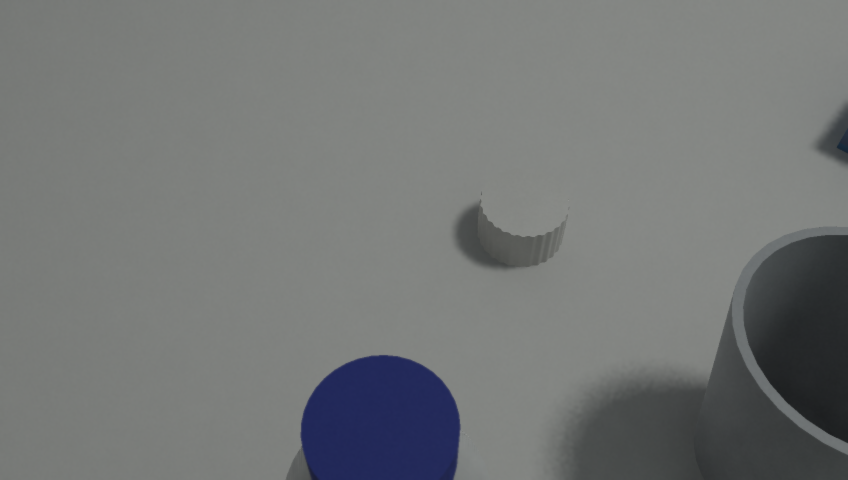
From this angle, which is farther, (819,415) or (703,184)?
(703,184)

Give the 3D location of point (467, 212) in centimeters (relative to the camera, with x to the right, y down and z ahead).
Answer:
(1.8, -1.2, 34.9)

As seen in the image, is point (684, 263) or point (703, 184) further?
point (703, 184)

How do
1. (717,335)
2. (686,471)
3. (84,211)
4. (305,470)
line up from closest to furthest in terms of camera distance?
1. (305,470)
2. (686,471)
3. (717,335)
4. (84,211)

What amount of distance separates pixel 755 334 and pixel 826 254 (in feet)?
0.121

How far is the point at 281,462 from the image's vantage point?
0.284 metres

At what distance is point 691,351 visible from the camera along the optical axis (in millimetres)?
310

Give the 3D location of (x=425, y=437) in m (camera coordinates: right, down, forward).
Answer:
(0.000, 0.037, 0.155)

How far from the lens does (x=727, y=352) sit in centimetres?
23.0

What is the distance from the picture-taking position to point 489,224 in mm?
322

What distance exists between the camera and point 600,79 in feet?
1.303

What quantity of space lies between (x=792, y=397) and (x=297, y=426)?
17.5 cm

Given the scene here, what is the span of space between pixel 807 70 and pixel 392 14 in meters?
0.205

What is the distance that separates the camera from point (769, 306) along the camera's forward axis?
10.23 inches

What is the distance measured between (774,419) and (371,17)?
0.289 meters

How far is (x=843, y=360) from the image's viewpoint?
27.2cm

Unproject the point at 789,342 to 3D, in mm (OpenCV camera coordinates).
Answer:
(121, 34, 276)

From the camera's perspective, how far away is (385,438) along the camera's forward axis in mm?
155

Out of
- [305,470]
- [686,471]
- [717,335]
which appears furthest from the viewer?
[717,335]

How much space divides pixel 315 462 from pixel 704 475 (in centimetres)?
17.5

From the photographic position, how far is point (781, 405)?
208mm

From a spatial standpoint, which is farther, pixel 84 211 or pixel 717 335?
pixel 84 211

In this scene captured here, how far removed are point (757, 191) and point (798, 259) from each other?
0.385ft
